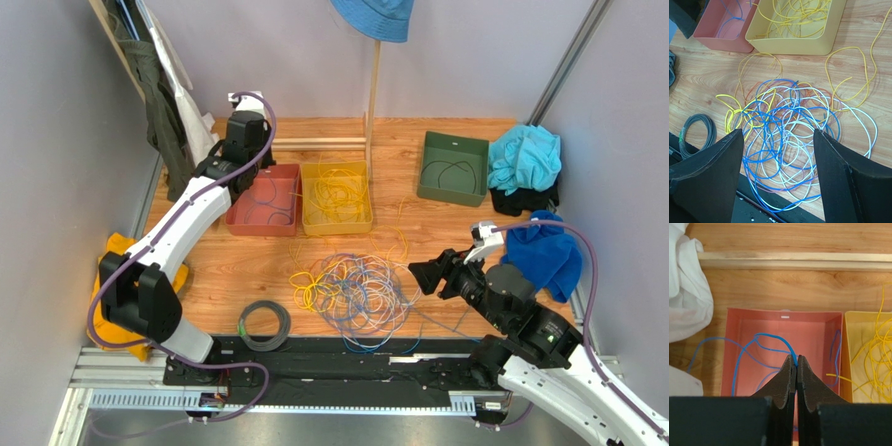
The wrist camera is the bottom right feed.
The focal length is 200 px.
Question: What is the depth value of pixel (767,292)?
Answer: Looks like 39.4cm.

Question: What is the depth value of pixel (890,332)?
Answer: Looks like 35.4cm.

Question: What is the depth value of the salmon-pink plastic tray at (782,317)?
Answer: Looks like 34.6cm.

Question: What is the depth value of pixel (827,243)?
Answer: Looks like 39.8cm.

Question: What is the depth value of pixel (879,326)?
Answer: Looks like 35.8cm.

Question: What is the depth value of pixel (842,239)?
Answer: Looks like 39.6cm.

